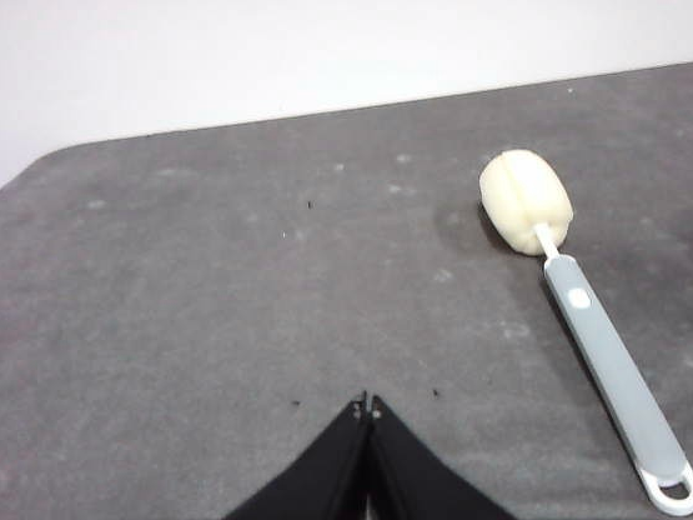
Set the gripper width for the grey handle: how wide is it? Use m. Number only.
0.019

